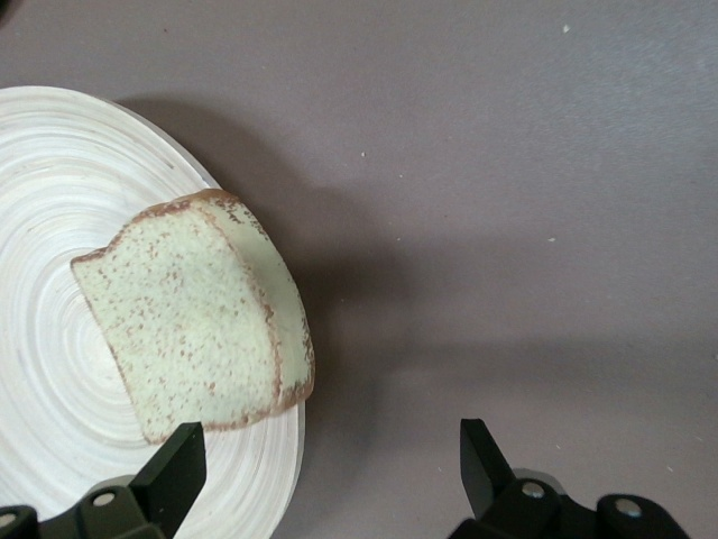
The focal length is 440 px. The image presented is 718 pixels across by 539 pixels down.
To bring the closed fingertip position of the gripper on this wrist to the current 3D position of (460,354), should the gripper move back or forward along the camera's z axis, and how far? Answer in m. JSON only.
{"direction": "forward", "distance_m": 0.050}

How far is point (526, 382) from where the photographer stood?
0.21 m

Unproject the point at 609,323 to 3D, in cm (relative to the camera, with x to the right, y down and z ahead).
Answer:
(11.0, 2.3, 19.2)

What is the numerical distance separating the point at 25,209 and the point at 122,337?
0.12 m

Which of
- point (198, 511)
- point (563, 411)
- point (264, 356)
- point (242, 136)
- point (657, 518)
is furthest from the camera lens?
point (198, 511)

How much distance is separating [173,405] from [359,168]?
14.1 cm

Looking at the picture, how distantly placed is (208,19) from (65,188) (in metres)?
0.12

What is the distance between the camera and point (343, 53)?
0.21m

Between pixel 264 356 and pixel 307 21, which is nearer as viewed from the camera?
pixel 264 356

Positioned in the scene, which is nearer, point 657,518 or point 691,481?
point 657,518

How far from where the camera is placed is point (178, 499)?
12.8 centimetres

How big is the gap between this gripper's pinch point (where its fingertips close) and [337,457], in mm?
96

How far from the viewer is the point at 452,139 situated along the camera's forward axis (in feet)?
0.65

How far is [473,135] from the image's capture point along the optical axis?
19.5 cm

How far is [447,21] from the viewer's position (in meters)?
0.19

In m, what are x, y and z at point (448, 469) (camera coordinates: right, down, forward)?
(0.045, 0.104, 0.227)

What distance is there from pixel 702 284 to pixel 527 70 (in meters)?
0.12

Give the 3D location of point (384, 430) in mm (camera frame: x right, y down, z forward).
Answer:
(12, 86, 235)

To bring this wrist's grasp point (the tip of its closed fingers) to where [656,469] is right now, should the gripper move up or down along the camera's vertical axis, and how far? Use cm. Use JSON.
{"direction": "down", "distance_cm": 3.1}

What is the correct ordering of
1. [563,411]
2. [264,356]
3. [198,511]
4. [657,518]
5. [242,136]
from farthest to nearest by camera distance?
[198,511], [242,136], [563,411], [264,356], [657,518]

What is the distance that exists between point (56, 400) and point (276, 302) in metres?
0.21

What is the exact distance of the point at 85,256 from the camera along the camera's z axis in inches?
7.84

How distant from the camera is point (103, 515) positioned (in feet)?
0.32

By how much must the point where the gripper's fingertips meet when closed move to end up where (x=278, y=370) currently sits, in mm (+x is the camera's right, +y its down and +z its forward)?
(-23, -20, 11)

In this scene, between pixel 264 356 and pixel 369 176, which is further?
pixel 369 176

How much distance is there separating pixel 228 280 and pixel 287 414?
80mm

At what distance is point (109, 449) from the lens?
27.9cm
